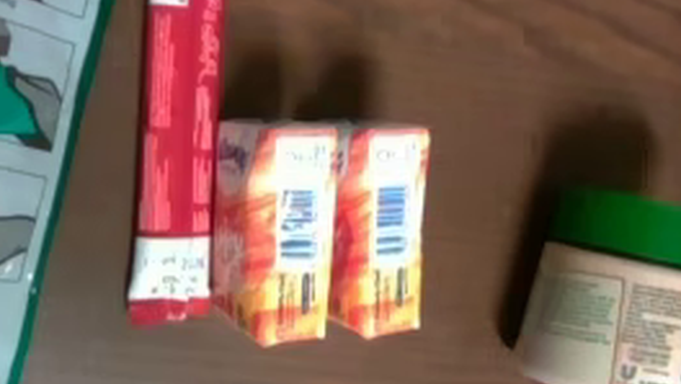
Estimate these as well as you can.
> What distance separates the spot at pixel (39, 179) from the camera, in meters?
I'd estimate 0.279m.
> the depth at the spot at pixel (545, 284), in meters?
The depth is 0.365m.
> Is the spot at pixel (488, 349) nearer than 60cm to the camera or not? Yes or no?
Yes.
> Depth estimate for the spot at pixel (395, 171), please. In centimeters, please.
The depth is 29.6cm.
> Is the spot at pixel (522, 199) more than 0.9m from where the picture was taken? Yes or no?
No.
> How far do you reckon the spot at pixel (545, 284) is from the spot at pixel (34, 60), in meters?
Around 0.224m, point to point.
